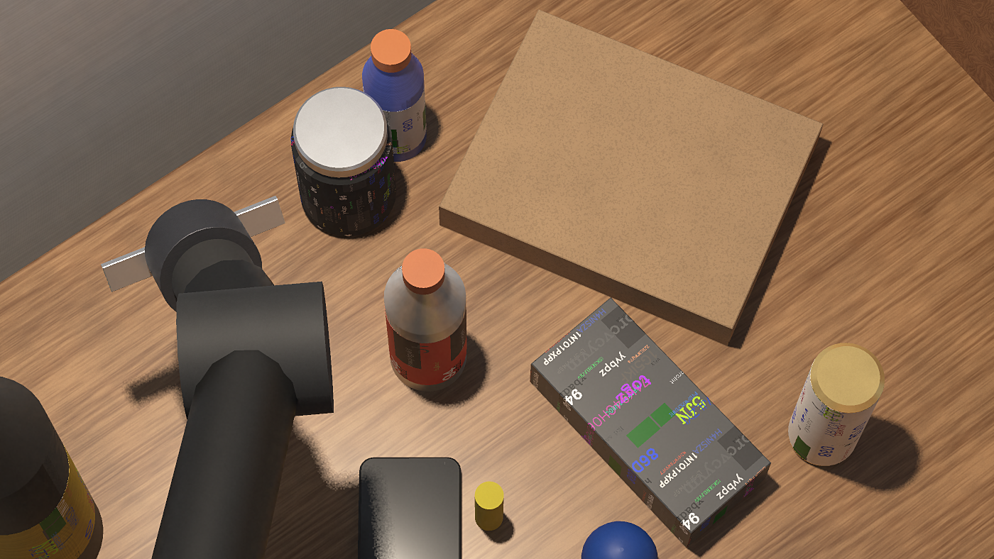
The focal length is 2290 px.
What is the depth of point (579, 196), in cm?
178.1
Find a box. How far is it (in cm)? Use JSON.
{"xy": [630, 176], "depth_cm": 178.8}
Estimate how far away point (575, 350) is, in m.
1.729
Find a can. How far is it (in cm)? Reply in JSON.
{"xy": [836, 403], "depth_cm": 161.8}
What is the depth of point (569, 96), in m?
1.813
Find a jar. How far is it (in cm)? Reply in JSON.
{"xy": [343, 161], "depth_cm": 169.7}
